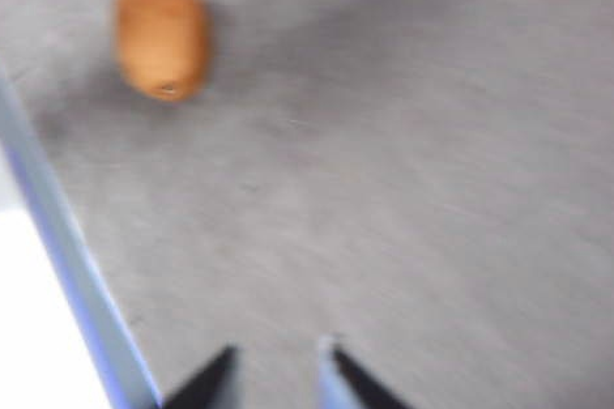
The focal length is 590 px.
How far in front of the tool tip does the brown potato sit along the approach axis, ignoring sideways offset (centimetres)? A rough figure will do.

26 cm

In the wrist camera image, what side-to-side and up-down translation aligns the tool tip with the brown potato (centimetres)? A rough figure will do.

left by 7 cm; up by 7 cm

